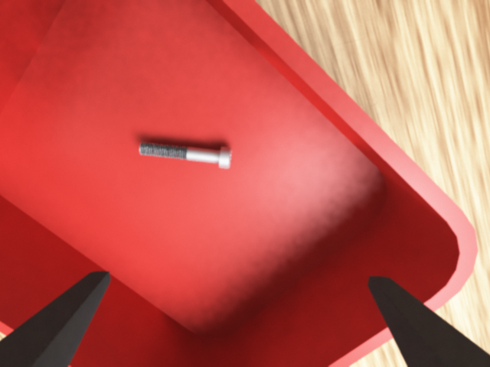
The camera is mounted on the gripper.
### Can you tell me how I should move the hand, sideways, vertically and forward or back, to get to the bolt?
Left by 2.8cm / up by 2.3cm / forward by 8.1cm

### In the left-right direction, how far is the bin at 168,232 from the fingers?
Left by 4.5cm

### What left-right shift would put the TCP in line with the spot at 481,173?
Right by 14.3cm

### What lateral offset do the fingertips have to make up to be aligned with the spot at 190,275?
Left by 3.2cm

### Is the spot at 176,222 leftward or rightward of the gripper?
Left

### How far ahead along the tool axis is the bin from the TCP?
9.2cm

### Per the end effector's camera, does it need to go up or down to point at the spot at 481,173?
Up

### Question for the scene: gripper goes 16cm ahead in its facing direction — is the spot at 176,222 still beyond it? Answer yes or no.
No

